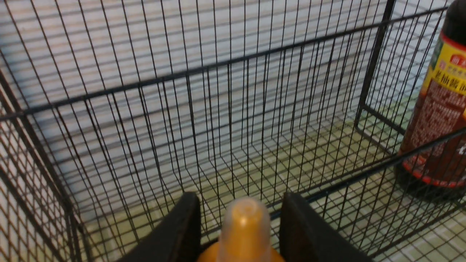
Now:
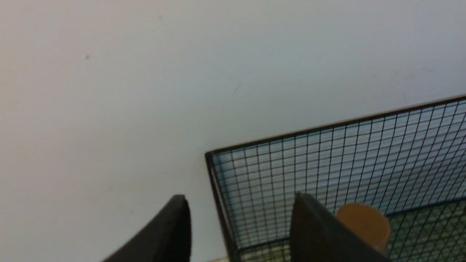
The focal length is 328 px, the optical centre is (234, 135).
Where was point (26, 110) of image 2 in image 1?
out of view
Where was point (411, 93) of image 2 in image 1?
out of view
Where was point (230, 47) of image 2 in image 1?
out of view
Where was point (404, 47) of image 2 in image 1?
out of view
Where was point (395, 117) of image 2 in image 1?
out of view
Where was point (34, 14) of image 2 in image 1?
out of view
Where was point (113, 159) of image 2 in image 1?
out of view
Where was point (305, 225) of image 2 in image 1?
on the gripper
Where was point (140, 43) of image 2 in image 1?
out of view
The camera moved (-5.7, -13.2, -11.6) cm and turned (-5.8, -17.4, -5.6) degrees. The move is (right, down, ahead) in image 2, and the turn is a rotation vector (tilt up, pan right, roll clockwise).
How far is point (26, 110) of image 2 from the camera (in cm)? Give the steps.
Same point in image 1: out of view, so can't triangulate
Depth by eye: about 25.0 cm
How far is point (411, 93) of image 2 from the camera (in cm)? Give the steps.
Same point in image 1: out of view, so can't triangulate
Depth by eye: about 31.6 cm
